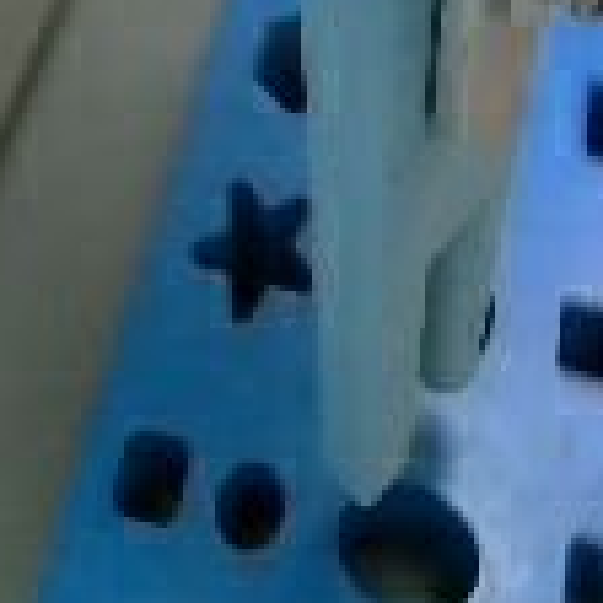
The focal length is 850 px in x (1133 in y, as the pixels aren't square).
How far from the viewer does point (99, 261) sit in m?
0.37

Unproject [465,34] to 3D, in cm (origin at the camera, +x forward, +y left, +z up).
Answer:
(12.0, -2.4, 2.9)

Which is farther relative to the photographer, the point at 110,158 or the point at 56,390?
the point at 110,158

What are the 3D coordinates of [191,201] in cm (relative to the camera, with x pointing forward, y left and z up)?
(32.0, 4.1, 2.9)

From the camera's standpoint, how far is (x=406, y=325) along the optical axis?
18.9 centimetres

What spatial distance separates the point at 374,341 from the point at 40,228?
235 millimetres

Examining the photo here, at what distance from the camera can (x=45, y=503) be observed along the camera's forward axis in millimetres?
331

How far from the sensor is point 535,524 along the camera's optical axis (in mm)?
270

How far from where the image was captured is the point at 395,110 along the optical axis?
135 millimetres

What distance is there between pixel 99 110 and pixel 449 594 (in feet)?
0.74

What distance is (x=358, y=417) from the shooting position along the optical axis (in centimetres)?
20.8

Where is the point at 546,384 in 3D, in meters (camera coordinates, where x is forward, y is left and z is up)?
(0.286, -0.084, -0.021)

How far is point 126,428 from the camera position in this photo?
0.29 m

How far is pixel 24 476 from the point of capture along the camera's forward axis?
0.34m

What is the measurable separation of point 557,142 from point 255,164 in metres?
0.12

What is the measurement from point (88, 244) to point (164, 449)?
0.11m

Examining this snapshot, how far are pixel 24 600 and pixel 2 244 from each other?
4.60 inches

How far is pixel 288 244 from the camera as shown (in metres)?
0.33

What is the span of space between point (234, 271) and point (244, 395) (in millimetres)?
50
